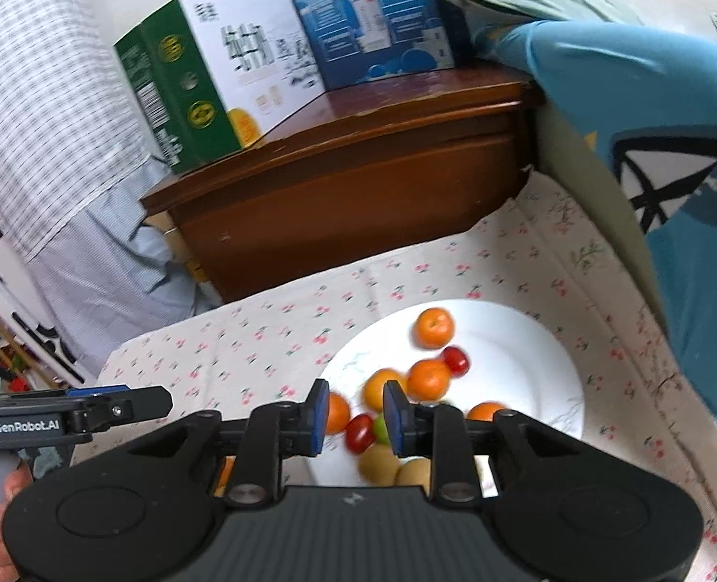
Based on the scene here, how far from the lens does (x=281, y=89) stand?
436mm

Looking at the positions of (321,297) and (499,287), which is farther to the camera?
(321,297)

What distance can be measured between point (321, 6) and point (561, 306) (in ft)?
1.84

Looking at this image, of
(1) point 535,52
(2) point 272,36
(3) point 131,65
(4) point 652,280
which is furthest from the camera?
(2) point 272,36

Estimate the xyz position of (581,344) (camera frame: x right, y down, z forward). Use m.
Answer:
(0.176, 0.041, 0.242)

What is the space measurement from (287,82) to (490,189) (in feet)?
1.06

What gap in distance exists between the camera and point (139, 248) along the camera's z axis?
0.59m

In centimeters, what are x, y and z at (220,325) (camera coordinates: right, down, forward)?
(-16.8, 4.2, 41.3)

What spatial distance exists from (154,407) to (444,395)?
20.4cm

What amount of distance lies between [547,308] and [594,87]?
18.5cm

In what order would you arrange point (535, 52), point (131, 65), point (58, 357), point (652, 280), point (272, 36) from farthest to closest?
point (58, 357) → point (272, 36) → point (131, 65) → point (535, 52) → point (652, 280)

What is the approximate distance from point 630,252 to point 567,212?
0.09 metres

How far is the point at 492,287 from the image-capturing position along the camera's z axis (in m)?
0.33

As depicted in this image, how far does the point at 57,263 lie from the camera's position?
1.712 feet

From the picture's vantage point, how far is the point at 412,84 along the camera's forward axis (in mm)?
386

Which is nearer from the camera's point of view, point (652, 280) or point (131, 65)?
point (652, 280)

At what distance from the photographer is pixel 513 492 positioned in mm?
53

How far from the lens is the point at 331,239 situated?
0.44m

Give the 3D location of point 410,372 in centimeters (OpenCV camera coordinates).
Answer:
(3.8, 6.0, 25.8)

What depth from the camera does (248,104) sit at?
359 millimetres

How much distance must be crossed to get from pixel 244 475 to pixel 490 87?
1.168 ft

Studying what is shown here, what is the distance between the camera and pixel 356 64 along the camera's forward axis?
20.05 inches

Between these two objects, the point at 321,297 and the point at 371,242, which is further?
the point at 371,242
